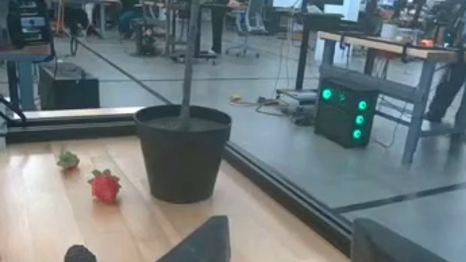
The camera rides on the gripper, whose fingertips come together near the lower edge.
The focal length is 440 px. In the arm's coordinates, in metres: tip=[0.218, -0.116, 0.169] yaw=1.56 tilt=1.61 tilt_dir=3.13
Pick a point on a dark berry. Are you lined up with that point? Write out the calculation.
Dark berry: at (79, 255)
Going straight down, the gripper lands: below the picture
Error right in the picture: about -0.150 m
Error up in the picture: about 0.246 m
Picture right, in the arm's axes = (cos(yaw), sin(yaw)) = (cos(1.56), sin(1.56)) = (0.011, 1.000)
Picture up, in the arm's axes = (-sin(yaw), cos(yaw)) = (-1.000, 0.011)
Move = error right * picture right + error up * picture up = -0.150 * (0.011, 1.000) + 0.246 * (-1.000, 0.011) = (-0.248, -0.147) m
Goal = tip + move = (0.218, -0.116) + (-0.248, -0.147) = (-0.030, -0.263) m
Length of the move = sqrt((-0.248)^2 + (-0.147)^2) = 0.288 m
Lined up (within 0.02 m)? 0.288 >= 0.02, so no
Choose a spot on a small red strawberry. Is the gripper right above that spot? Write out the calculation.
Small red strawberry: at (106, 185)
Going straight down, the gripper lands: below the picture
Error right in the picture: about -0.168 m
Error up in the picture: about 0.383 m
Picture right, in the arm's axes = (cos(yaw), sin(yaw)) = (cos(1.56), sin(1.56)) = (0.011, 1.000)
Picture up, in the arm's axes = (-sin(yaw), cos(yaw)) = (-1.000, 0.011)
Move = error right * picture right + error up * picture up = -0.168 * (0.011, 1.000) + 0.383 * (-1.000, 0.011) = (-0.385, -0.164) m
Goal = tip + move = (0.218, -0.116) + (-0.385, -0.164) = (-0.167, -0.280) m
Length of the move = sqrt((-0.385)^2 + (-0.164)^2) = 0.418 m
Lined up (within 0.02 m)? 0.418 >= 0.02, so no
